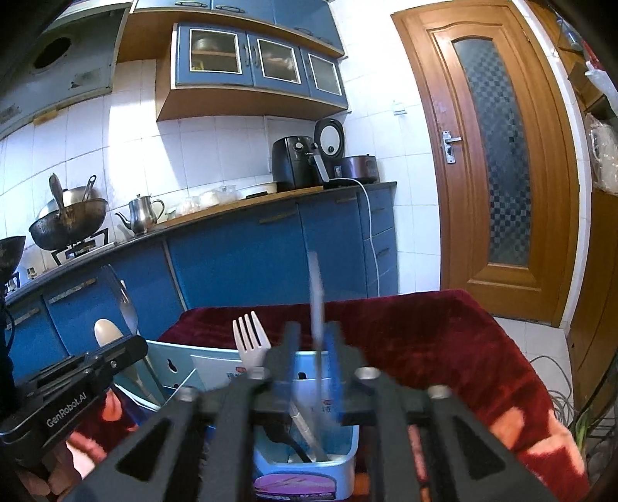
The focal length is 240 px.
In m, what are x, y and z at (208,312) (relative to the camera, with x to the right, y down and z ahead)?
(-0.212, 0.093, 0.458)

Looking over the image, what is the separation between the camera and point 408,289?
146.7 cm

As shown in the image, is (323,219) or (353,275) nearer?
(323,219)

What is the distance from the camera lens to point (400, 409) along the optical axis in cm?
5.8

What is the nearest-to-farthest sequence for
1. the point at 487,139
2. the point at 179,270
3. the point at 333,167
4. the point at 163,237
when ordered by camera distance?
1. the point at 163,237
2. the point at 179,270
3. the point at 487,139
4. the point at 333,167

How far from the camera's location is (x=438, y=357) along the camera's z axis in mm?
238

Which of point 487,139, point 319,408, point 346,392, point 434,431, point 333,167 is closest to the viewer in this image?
point 434,431

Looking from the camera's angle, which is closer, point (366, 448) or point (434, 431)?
point (434, 431)

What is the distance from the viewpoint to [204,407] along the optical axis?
2.48 inches

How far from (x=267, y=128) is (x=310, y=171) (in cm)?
47.3

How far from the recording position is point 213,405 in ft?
0.21

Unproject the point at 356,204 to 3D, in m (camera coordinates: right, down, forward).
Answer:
(0.218, -0.298, 1.058)

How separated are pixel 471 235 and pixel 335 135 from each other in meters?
1.01

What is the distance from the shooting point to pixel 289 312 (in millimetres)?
418

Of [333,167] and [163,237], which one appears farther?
[333,167]

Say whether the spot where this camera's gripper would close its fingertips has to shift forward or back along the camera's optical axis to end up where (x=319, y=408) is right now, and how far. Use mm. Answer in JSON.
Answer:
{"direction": "forward", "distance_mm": 19}

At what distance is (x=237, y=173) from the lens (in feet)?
3.75

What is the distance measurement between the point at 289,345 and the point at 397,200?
140.4 centimetres

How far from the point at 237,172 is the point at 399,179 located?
919 millimetres

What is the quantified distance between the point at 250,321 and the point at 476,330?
0.29m

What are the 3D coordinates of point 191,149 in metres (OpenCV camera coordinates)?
(-0.574, -0.578, 0.942)

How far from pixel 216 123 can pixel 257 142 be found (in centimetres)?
27.0

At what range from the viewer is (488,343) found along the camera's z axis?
0.23 m

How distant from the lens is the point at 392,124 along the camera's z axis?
1.15 m

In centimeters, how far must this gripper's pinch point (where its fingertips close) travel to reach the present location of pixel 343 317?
25.5

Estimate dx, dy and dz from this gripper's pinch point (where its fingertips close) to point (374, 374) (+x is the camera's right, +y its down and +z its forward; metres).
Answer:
(0.022, 0.001, -0.053)

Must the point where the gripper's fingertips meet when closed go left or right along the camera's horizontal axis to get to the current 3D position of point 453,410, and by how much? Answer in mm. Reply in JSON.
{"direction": "right", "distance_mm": 44}
